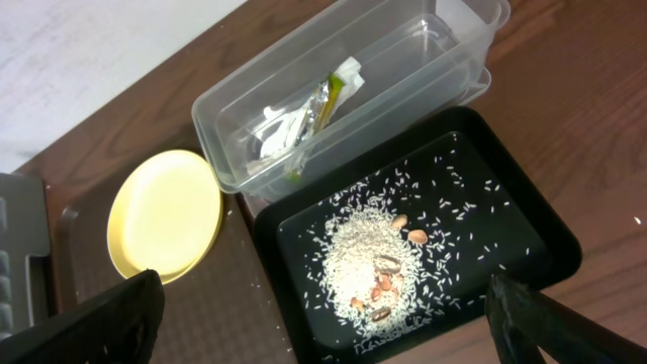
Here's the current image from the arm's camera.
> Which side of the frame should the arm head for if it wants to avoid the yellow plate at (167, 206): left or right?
Right.
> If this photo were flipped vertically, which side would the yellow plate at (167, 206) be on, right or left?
Left.
